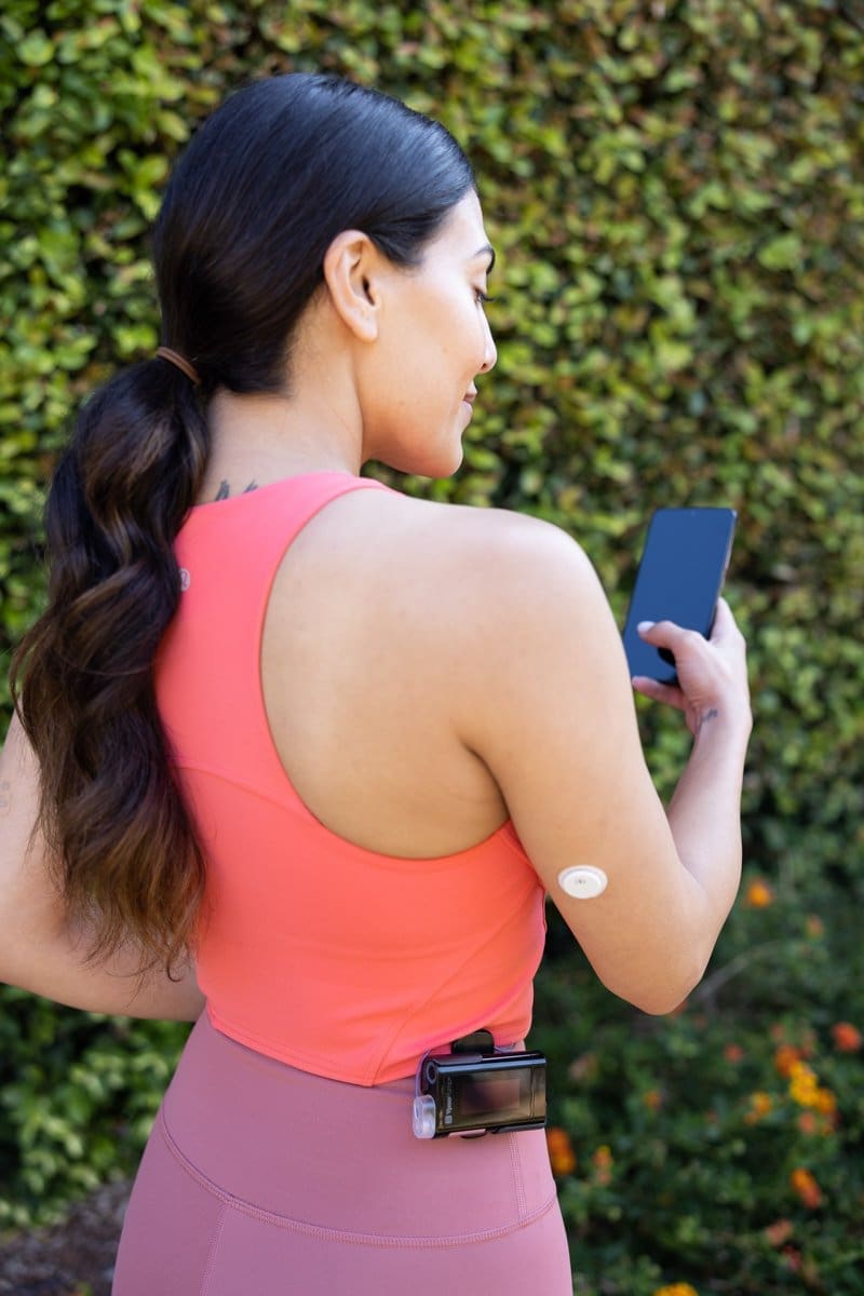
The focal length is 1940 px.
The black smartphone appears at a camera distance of five feet.
